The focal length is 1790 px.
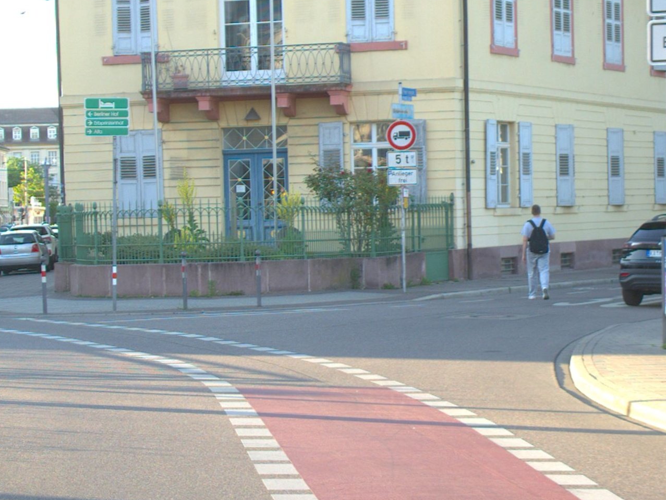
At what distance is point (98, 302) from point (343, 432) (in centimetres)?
2169

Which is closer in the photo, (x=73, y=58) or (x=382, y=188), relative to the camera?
(x=382, y=188)

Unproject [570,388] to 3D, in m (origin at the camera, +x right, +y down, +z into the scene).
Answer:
(2.41, 1.40, 18.29)

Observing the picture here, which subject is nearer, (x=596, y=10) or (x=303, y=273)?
(x=303, y=273)

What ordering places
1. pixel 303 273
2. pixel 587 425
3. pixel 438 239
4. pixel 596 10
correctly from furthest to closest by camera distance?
pixel 596 10 > pixel 438 239 > pixel 303 273 > pixel 587 425

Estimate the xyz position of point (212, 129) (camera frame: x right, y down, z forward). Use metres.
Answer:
(-2.82, -2.80, 41.53)

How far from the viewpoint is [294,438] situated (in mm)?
13979

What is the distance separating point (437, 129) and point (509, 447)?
26.9 m

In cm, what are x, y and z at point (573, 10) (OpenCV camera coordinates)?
(604, -596, 4512)

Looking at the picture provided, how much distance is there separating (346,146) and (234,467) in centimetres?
2888

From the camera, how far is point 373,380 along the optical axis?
18865mm

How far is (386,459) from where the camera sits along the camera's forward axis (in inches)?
504

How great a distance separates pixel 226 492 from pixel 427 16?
30130mm

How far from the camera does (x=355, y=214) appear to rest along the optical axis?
36942 mm

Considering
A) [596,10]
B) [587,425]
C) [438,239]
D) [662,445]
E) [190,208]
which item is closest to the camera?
[662,445]

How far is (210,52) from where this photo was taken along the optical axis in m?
41.5

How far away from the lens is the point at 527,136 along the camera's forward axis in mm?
42937

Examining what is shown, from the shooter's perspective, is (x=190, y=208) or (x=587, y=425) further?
(x=190, y=208)

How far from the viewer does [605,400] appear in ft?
54.5

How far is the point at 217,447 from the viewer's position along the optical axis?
1319 cm

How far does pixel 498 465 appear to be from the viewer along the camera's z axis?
12462 mm

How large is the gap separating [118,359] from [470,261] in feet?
63.1

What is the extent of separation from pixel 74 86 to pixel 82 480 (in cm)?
3217
